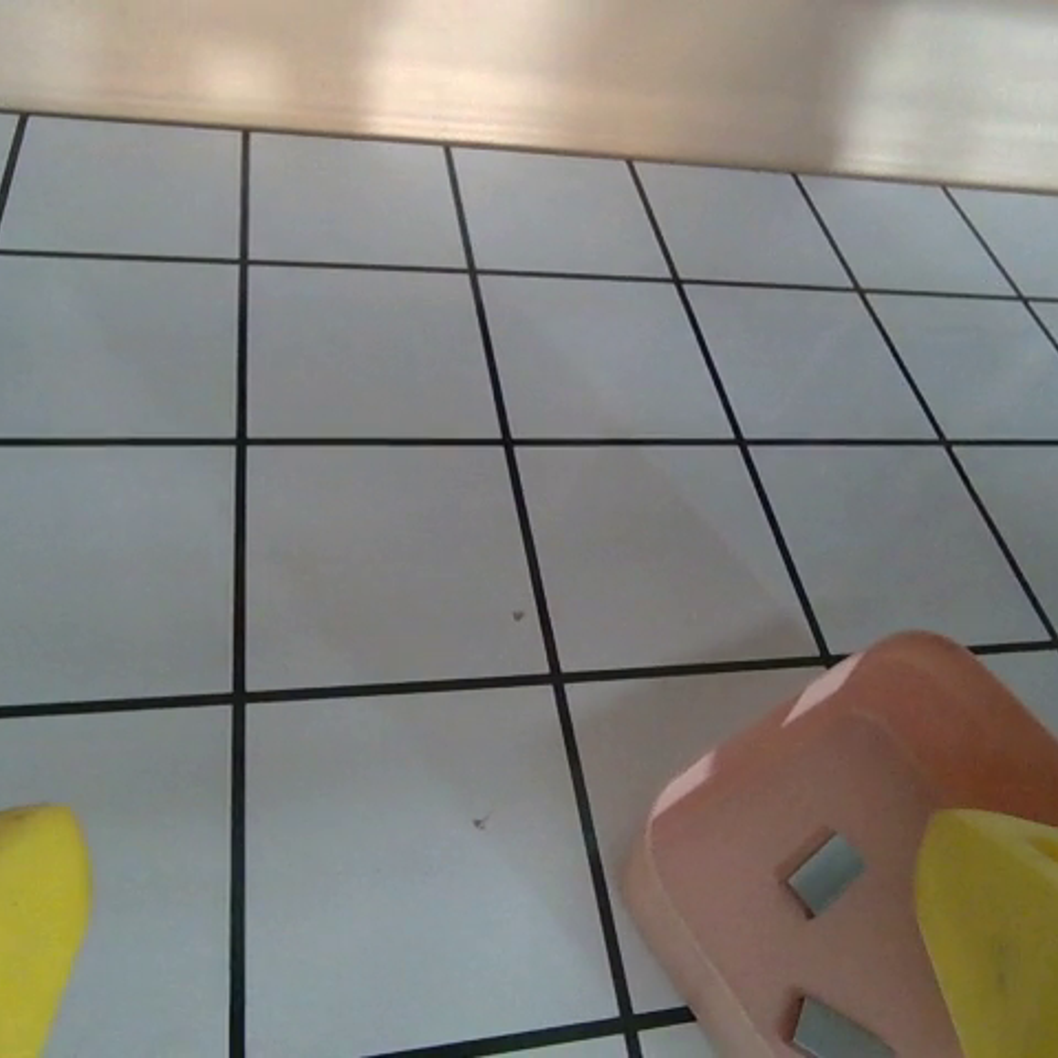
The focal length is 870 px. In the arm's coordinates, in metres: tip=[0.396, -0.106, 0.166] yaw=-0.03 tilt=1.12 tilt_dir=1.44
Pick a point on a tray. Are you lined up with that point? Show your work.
Tray: pixel (847, 750)
Going straight down, the gripper lands at: (379, 1043)
Offset right in the picture ≈ 0.146 m
Offset up in the picture ≈ 0.085 m
Picture right, in the arm's axes = (cos(yaw), sin(yaw)) = (cos(-0.03), sin(-0.03)) = (1.000, -0.030)
Picture up, in the arm's axes = (-sin(yaw), cos(yaw)) = (0.030, 1.000)
Move = offset right · picture right + offset up · picture up = 0.146 · (1.000, -0.030) + 0.085 · (0.030, 1.000) = (0.149, 0.081) m
Goal = tip + move = (0.396, -0.106) + (0.149, 0.081) = (0.545, -0.025) m
Distance to move = √(0.149² + 0.081²) = 0.170 m
Lined up (within 0.02 m)? 0.170 ≥ 0.02, so no
